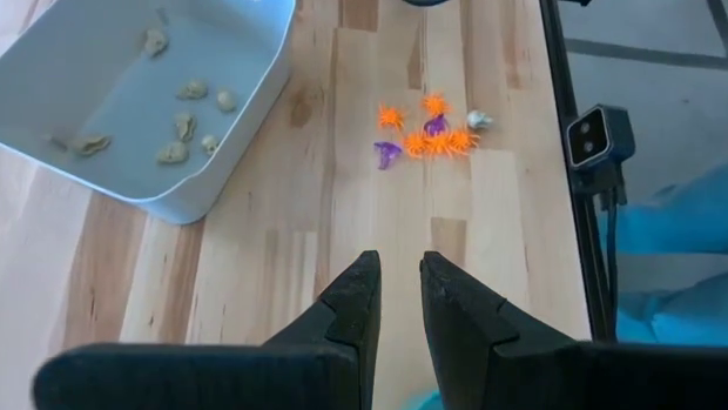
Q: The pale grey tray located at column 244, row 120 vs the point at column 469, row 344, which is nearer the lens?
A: The point at column 469, row 344.
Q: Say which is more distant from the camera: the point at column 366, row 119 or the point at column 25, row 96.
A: The point at column 366, row 119.
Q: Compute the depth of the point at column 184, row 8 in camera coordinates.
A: Approximately 34.2 cm.
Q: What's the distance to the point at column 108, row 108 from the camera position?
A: Approximately 31.8 cm.
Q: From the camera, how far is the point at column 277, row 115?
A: Approximately 33.6 cm.
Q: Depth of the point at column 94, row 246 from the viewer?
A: Approximately 28.2 cm.
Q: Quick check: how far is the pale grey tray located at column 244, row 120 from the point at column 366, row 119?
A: Approximately 11.2 cm.
